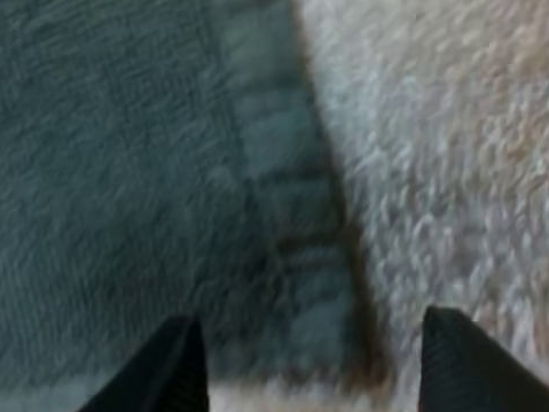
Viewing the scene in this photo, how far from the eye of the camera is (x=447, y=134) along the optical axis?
0.117 metres

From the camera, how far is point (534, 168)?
0.374 feet

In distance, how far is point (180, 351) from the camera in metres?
0.127

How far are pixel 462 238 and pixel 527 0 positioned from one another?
40mm

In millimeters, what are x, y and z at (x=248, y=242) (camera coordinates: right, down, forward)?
(-5, 7, 128)

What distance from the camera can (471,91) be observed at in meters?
0.115

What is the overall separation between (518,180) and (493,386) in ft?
0.109

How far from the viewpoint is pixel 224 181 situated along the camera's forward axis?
12.8cm

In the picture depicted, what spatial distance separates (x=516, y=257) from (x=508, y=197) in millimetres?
10

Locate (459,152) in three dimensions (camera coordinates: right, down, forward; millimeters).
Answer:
(31, -9, 117)

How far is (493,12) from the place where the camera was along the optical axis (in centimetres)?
11.3

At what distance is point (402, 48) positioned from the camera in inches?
4.62

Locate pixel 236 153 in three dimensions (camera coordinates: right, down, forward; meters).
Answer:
(-0.007, -0.010, 0.127)

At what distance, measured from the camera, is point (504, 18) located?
0.112m

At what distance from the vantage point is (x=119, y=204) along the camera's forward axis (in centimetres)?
13.3

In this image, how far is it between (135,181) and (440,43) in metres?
0.060
